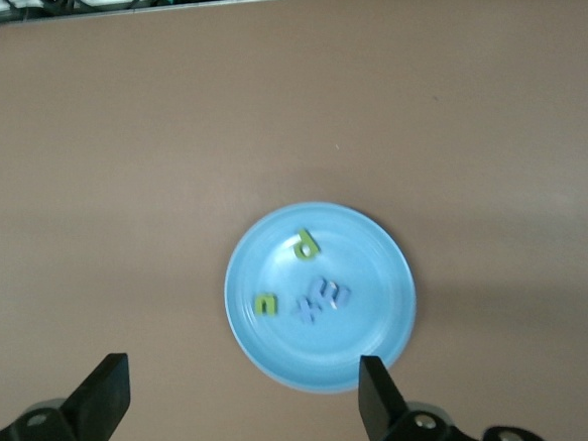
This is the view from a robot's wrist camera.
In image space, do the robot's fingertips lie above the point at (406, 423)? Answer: Yes.
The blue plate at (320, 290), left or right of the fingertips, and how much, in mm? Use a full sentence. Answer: The horizontal offset in the image from the tool tip to the blue plate at (320, 290) is 66 mm right.
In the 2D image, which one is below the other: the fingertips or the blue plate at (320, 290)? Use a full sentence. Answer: The fingertips appear below the blue plate at (320, 290) in the 2D image.
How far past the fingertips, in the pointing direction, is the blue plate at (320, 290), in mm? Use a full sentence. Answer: Looking down the gripper's axis, the fingertips are behind the blue plate at (320, 290) by 263 mm.
